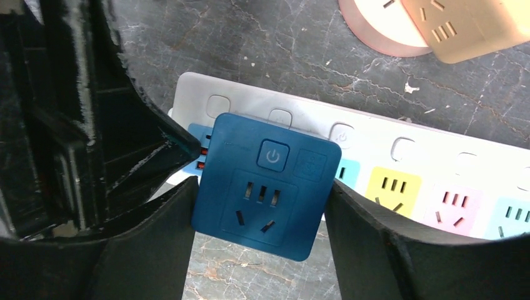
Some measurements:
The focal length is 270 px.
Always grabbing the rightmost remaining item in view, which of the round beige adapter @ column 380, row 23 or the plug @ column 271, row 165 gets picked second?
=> the plug
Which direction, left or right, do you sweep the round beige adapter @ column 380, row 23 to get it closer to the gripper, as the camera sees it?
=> left
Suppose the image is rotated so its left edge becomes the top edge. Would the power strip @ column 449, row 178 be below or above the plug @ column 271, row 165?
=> below
